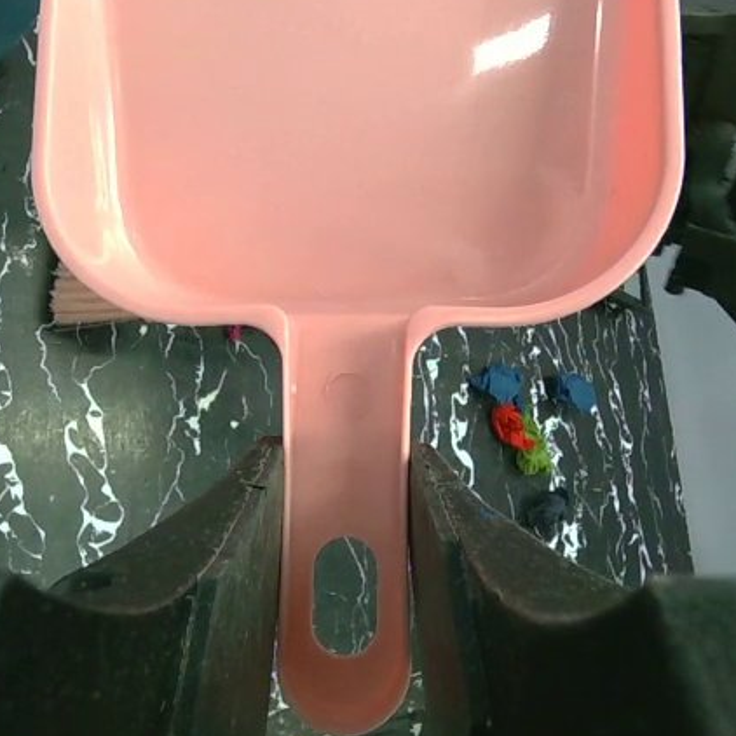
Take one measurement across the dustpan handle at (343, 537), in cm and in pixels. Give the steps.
Real size ≈ 8.1 cm
Opposite edges: (343, 733), (345, 316)
Apparent size = √((345 − 343)² + (733 − 316)²) = 417 px
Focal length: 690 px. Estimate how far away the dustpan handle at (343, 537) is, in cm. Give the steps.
Distance from the camera = focal length × real size ÷ apparent size = 690 × 8.1 ÷ 417 = 13.4 cm
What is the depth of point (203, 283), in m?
0.163
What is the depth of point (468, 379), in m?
0.649
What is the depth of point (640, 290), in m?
0.873
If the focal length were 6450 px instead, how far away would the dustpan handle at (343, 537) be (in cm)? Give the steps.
Distance from the camera = focal length × real size ÷ apparent size = 6450 × 8.1 ÷ 417 = 125.3 cm
